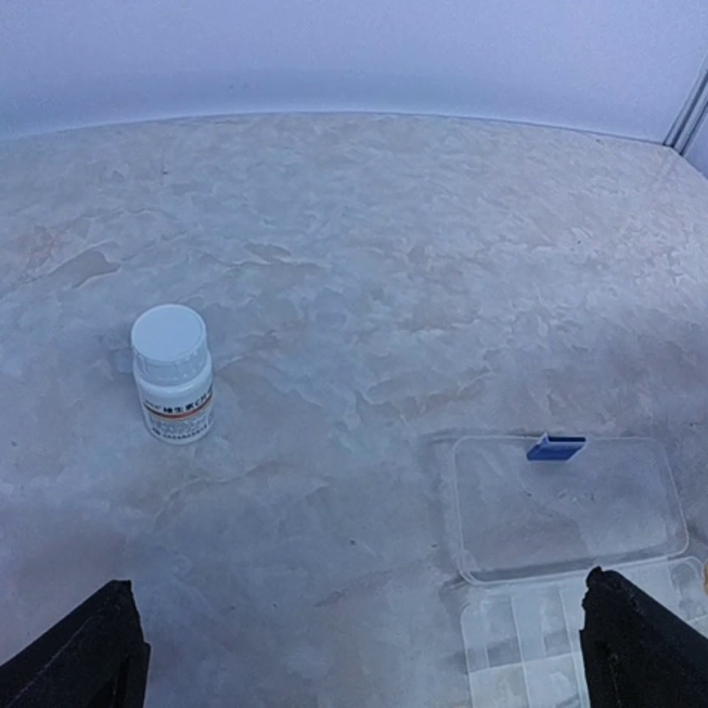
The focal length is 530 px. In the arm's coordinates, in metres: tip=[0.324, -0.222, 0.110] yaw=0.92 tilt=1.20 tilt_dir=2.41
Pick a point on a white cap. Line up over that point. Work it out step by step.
White cap: pixel (170, 344)
Spot straight below the gripper: (307, 673)
Offset right in the image ≈ -0.061 m
Offset up in the image ≈ 0.103 m
Image right, in the arm's axes = (cos(yaw), sin(yaw)) = (cos(0.92), sin(0.92)) = (0.606, 0.796)
Image up, in the arm's axes = (-sin(yaw), cos(yaw)) = (-0.796, 0.606)
Move = offset right × image right + offset up × image up = -0.061 × (0.606, 0.796) + 0.103 × (-0.796, 0.606) = (-0.119, 0.014) m
New position = tip + move = (0.324, -0.222) + (-0.119, 0.014) = (0.205, -0.208) m
Length of the move = √((-0.119)² + 0.014²) = 0.120 m
Lined up already (within 0.02 m)? 0.120 ≥ 0.02, so no
